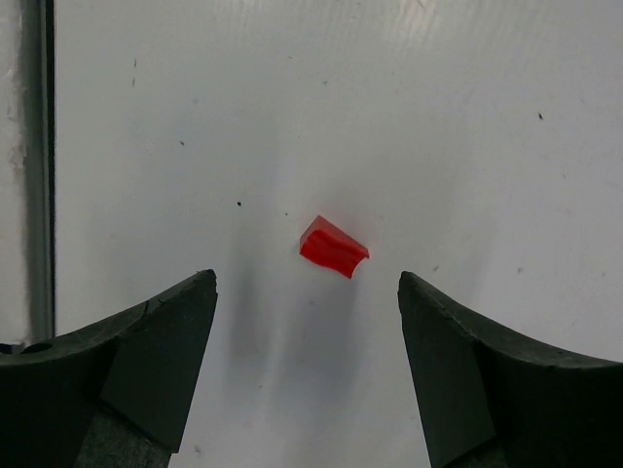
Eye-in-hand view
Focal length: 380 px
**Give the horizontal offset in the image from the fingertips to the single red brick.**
1.2 cm to the right.

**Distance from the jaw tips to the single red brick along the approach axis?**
2.9 cm.

